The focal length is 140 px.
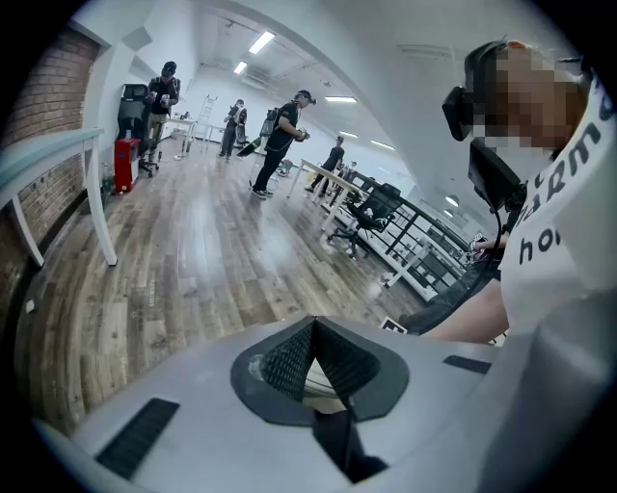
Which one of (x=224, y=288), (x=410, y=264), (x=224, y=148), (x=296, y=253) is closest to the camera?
(x=224, y=288)

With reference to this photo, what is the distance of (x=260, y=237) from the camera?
137.6 centimetres

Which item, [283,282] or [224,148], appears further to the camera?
[224,148]

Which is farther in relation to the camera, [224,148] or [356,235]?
[224,148]

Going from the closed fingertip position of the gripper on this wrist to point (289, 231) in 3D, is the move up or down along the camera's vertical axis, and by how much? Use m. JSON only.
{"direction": "up", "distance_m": 0.237}

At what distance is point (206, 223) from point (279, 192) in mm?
1866

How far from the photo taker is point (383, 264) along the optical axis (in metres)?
2.222

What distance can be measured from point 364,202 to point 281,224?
1293 millimetres

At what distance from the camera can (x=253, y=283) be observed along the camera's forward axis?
93.7 cm

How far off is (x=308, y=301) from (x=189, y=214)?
134.0cm

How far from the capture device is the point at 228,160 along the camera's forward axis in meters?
3.243

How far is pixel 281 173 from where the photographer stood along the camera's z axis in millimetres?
4142

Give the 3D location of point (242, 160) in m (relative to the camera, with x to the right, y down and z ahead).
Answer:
(-2.111, -2.659, 3.834)

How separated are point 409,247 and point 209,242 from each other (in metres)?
2.682

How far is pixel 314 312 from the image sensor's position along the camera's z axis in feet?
3.191

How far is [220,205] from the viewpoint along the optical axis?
4.836ft

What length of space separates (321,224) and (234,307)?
185.0 centimetres

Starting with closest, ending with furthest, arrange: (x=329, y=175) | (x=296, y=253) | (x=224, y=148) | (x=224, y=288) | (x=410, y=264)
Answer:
1. (x=224, y=288)
2. (x=296, y=253)
3. (x=410, y=264)
4. (x=329, y=175)
5. (x=224, y=148)

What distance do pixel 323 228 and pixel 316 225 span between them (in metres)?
0.123

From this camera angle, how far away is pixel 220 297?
2.457 ft

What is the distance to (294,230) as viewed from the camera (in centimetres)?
177.9

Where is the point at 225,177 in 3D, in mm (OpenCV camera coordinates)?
(-1510, -1216, 2192)

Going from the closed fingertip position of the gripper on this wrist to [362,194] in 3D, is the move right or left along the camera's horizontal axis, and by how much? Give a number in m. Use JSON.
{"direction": "right", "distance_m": 0.702}

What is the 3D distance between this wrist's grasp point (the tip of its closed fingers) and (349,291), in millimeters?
1313

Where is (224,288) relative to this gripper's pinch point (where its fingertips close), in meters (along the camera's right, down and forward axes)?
(-0.547, 0.203, 0.695)

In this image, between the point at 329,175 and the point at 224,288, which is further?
the point at 329,175

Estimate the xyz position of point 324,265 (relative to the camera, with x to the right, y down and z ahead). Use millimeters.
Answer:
(132, 189, 1481)
